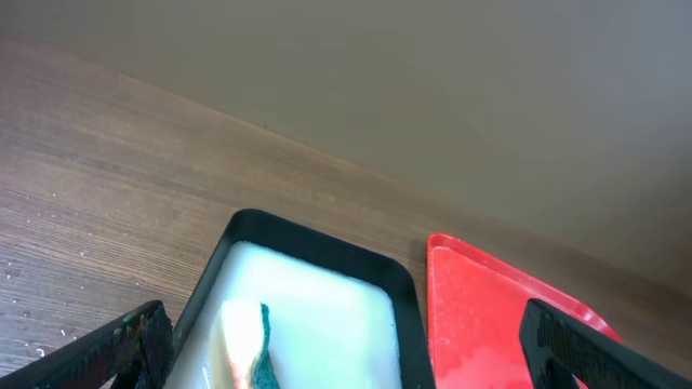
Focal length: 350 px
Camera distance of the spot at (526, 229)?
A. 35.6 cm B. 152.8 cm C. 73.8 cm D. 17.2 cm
C
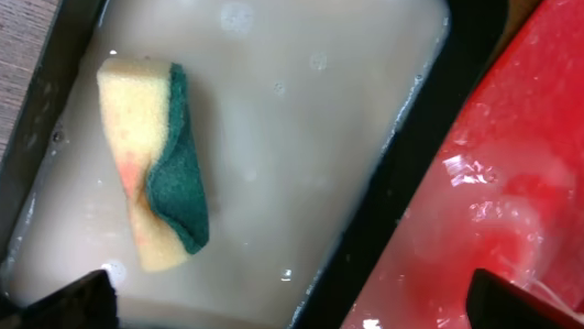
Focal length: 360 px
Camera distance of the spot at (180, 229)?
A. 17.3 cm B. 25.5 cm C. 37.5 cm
A
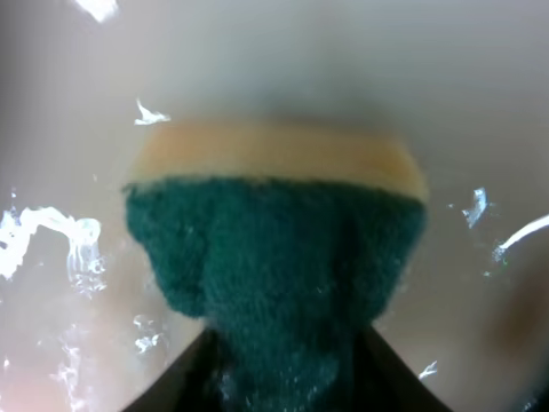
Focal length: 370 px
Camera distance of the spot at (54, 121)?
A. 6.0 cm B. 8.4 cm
B
